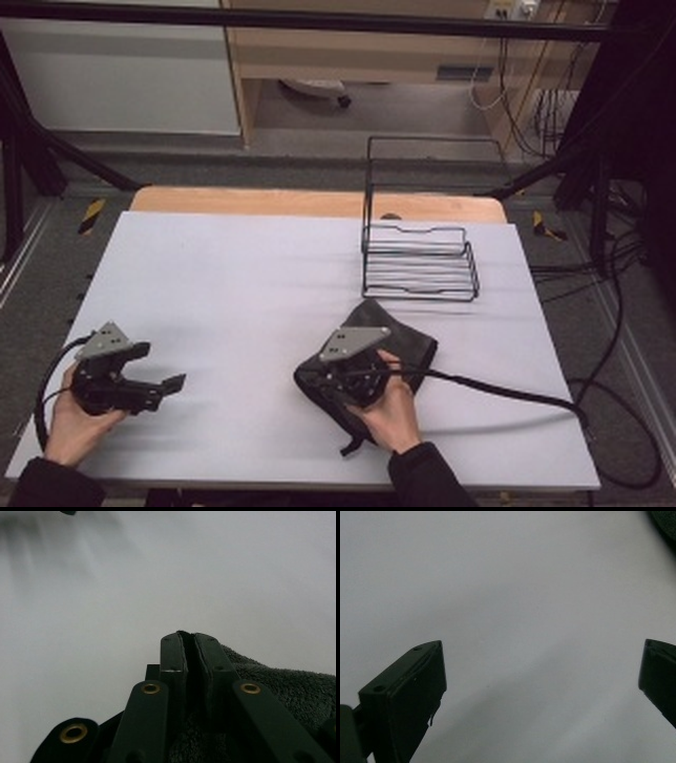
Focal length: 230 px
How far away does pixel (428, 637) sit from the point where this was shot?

0.150 meters

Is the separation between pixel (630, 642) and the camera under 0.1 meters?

no

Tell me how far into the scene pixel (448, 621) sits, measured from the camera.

0.158 meters

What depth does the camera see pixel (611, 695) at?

0.137 meters

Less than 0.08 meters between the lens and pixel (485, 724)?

no

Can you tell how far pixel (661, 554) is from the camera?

0.226 meters

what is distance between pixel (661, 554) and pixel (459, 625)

0.219 meters

